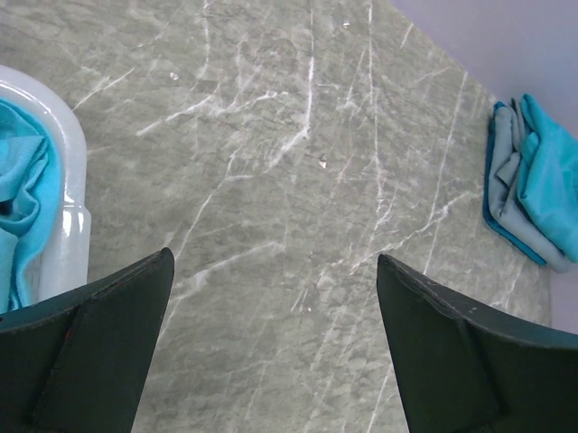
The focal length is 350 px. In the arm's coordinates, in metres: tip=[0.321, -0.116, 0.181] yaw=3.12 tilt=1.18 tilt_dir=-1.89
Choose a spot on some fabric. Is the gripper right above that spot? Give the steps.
Fabric: at (31, 171)
Going straight down, the gripper lands at: (160, 274)
Gap right in the image ≈ -0.090 m
Gap up in the image ≈ 0.039 m
Image right, in the arm's axes = (cos(yaw), sin(yaw)) = (cos(3.12), sin(3.12)) = (-1.000, 0.022)
Image up, in the arm's axes = (-sin(yaw), cos(yaw)) = (-0.022, -1.000)
Move = gap right * image right + gap up * image up = -0.090 * (-1.000, 0.022) + 0.039 * (-0.022, -1.000) = (0.089, -0.041) m
Goal = tip + move = (0.321, -0.116) + (0.089, -0.041) = (0.410, -0.157) m
Length of the move = sqrt(0.089^2 + (-0.041)^2) = 0.098 m
Lined up (within 0.02 m)? 0.098 >= 0.02, so no
